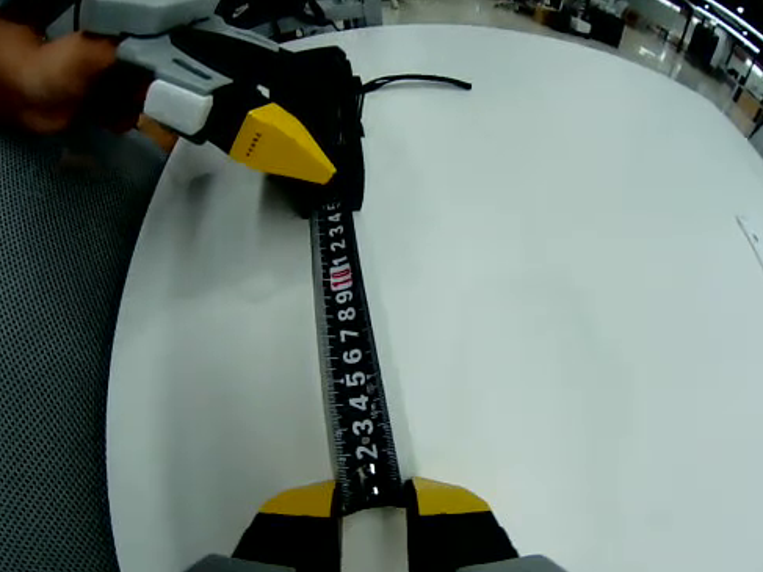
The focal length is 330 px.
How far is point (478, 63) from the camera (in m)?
0.281
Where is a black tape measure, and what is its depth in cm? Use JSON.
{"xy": [368, 481], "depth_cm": 11.3}
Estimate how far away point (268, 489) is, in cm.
12.8
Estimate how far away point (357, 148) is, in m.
0.154
